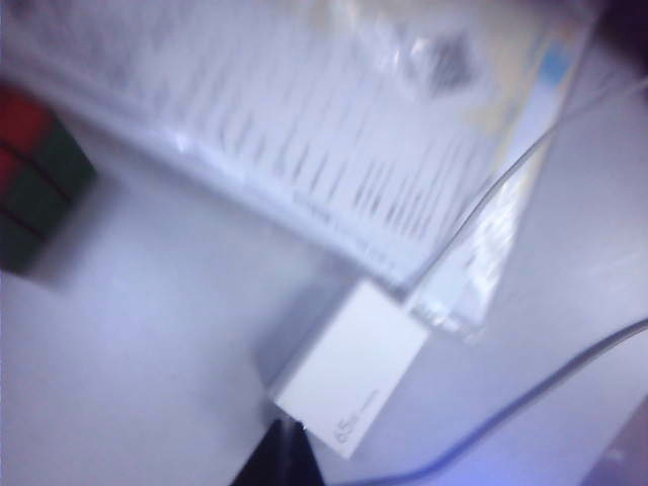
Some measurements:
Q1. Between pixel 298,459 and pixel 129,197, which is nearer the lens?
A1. Pixel 298,459

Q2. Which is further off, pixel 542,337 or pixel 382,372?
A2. Pixel 542,337

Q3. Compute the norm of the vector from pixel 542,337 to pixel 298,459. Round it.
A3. 22 centimetres

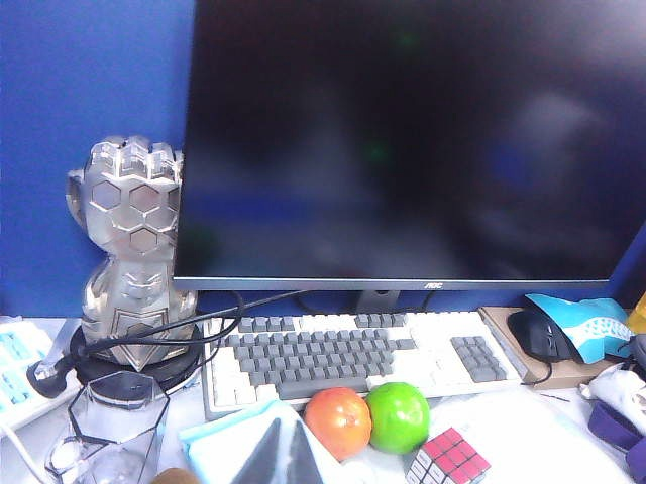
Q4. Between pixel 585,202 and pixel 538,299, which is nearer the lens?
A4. Pixel 585,202

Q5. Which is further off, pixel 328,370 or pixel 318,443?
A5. Pixel 328,370

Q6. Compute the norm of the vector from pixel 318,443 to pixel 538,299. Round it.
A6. 52 centimetres

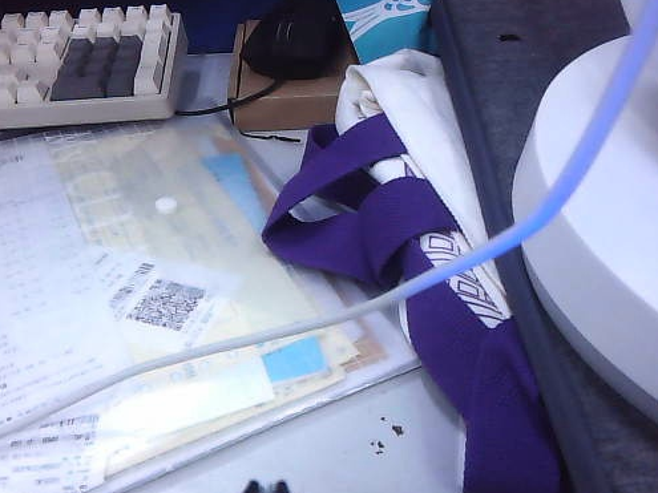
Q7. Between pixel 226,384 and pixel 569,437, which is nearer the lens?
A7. Pixel 569,437

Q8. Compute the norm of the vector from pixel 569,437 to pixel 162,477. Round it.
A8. 15 centimetres

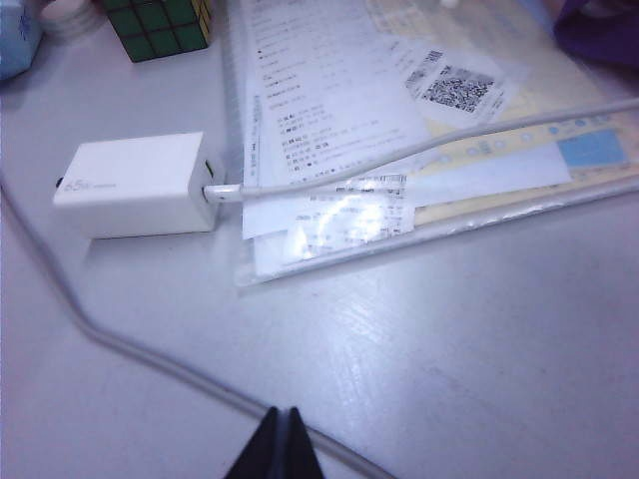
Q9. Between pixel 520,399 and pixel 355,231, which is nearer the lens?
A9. Pixel 520,399

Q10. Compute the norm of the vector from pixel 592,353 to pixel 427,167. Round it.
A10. 10 centimetres

